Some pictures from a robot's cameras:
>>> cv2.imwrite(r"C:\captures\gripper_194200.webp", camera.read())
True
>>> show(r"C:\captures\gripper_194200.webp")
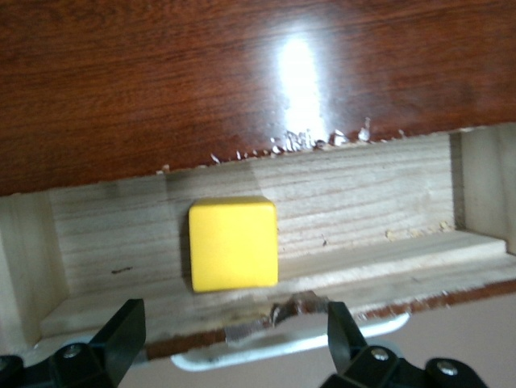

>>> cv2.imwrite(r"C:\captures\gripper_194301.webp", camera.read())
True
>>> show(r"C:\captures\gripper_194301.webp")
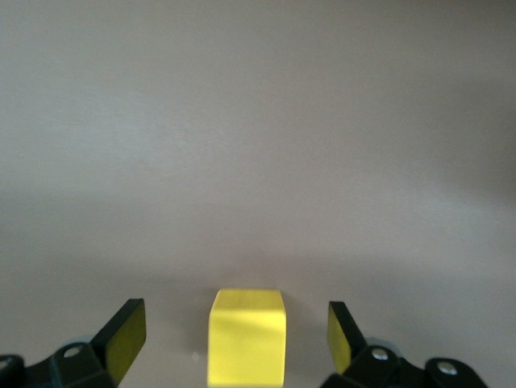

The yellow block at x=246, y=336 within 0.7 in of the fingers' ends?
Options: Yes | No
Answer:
No
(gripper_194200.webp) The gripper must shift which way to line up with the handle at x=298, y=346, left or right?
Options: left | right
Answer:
right
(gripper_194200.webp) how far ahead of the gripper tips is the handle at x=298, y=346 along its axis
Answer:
1.4 in
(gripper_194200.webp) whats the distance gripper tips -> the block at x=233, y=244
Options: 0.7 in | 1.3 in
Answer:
1.3 in
